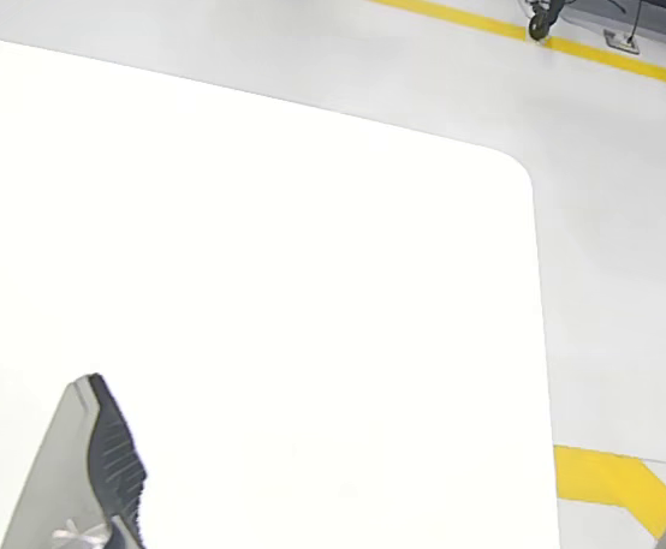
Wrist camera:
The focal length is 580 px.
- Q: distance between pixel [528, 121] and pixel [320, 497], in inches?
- 61.1 in or so.
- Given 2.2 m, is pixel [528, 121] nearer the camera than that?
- Yes
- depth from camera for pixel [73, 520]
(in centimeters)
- Somewhere near 8.8 cm.
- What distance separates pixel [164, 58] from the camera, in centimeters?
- Depth: 162.0 cm.
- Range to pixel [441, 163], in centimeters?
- Somewhere near 43.6 cm.
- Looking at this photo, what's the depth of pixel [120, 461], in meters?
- The depth is 0.106 m.
